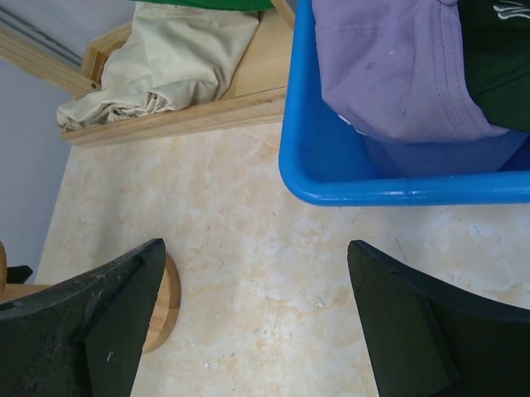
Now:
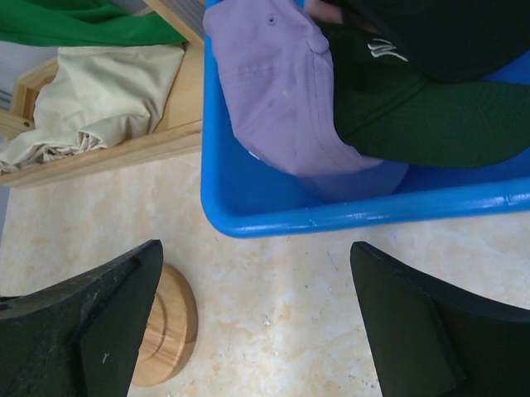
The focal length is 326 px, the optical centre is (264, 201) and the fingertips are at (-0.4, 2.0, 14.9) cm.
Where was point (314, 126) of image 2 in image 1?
[437, 82]
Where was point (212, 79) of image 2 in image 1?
[304, 39]
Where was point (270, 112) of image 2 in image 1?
[371, 72]
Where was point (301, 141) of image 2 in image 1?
[416, 99]
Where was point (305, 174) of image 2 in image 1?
[409, 140]
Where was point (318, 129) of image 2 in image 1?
[443, 84]
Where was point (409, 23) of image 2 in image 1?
out of view
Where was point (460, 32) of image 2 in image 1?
out of view
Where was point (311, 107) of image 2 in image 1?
[436, 61]
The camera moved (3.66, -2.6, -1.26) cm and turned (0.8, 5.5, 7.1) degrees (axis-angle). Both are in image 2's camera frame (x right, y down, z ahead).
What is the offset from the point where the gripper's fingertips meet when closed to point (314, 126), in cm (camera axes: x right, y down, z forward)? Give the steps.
In image 1: (437, 82)
Lens distortion: small
With the camera's turn undone = (437, 82) rotated by (-0.8, -5.5, -7.1) degrees = (383, 74)
Disparity in x = 383 − 314 = 69 px
Pixels from centre = 383 − 264 = 119 px
Depth = (focal length × move right − pixels from centre × move ahead) / disparity = (326 × 3.66 − 119 × (-1.26)) / 69 = (1193.16 − (-149.94)) / 69 = 1343.1 / 69 = 19.5 cm
Right of the camera = (x − centre x) × depth / focal length = (314 − 264) × 19.5 / 326 = 3.0 cm
Down from the camera = (y − centre y) × depth / focal length = (126 − 201) × 19.5 / 326 = -4.5 cm
Offset = (right, down, depth) − fingertips = (3.0, -4.5, 19.5) − (-0.4, 2.0, 14.9) = (3.4, -6.5, 4.6) cm
Is that point where the fingertips would close? no
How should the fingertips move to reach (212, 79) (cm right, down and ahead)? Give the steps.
In image 1: (304, 39)
Lens distortion: small
With the camera's turn undone = (304, 39) rotated by (-0.8, -5.5, -7.1) degrees = (253, 44)
Disparity in x = 253 − 212 = 41 px
Pixels from centre = 253 − 264 = -11 px
Depth = (focal length × move right − pixels from centre × move ahead) / disparity = (326 × 3.66 − (-11) × (-1.26)) / 41 = (1193.16 − 13.86) / 41 = 1179.3 / 41 = 28.8 cm
Right of the camera = (x − centre x) × depth / focal length = (212 − 264) × 28.8 / 326 = -4.6 cm
Down from the camera = (y − centre y) × depth / focal length = (79 − 201) × 28.8 / 326 = -10.8 cm
Offset = (right, down, depth) − fingertips = (-4.6, -10.8, 28.8) − (-0.4, 2.0, 14.9) = (-4.2, -12.8, 13.9) cm
Is that point where the fingertips would close? no
